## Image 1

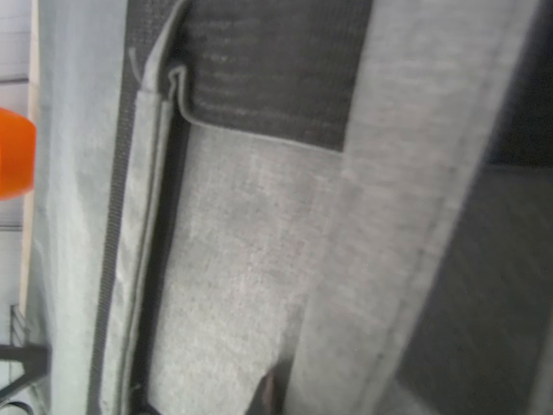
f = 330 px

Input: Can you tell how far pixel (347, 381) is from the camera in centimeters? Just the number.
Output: 7.4
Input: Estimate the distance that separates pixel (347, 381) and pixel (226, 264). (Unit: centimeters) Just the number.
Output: 4.7
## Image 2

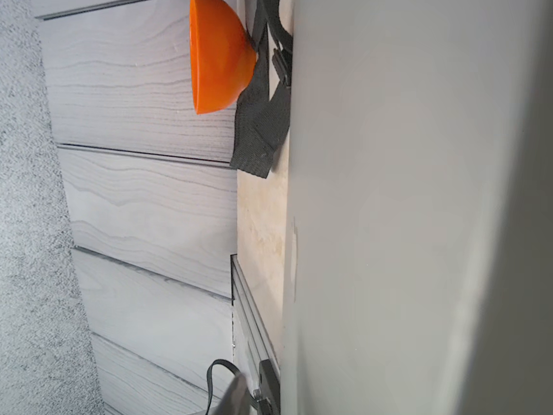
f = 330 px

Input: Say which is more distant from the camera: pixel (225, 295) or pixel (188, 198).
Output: pixel (225, 295)
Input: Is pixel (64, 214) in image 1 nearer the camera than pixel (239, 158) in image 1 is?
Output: No
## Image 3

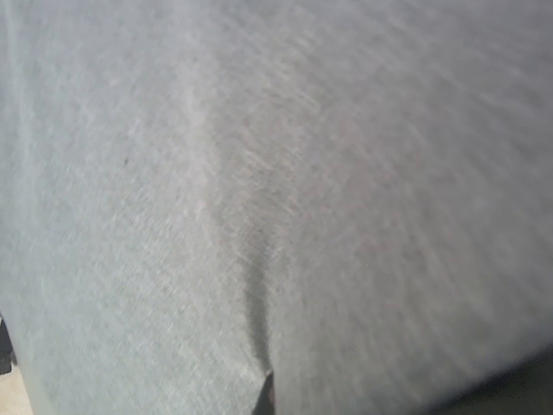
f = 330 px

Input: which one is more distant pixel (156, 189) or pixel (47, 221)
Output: pixel (47, 221)
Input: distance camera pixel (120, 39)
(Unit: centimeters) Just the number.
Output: 11.4
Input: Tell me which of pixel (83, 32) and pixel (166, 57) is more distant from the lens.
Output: pixel (83, 32)
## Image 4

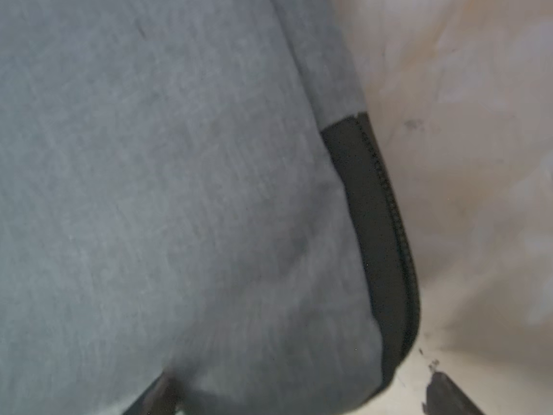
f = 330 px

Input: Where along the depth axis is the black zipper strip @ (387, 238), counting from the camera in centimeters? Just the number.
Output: 9.7
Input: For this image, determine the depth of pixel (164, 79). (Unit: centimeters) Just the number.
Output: 8.6
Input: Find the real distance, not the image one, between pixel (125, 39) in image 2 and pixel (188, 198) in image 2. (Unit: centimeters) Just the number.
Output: 20.5
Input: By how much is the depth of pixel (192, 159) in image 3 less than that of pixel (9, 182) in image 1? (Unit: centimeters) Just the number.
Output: 29.0
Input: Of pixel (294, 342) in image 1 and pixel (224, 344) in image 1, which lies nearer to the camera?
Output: pixel (294, 342) in image 1
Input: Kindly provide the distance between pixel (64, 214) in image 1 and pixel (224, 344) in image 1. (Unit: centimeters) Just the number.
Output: 15.5
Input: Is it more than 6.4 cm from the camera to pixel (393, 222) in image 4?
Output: Yes
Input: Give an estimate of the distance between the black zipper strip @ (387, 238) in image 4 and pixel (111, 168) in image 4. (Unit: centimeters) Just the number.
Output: 8.2
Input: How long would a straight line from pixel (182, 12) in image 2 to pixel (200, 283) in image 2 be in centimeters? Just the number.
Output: 36.4
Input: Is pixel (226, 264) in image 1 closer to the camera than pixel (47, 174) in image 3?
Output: Yes
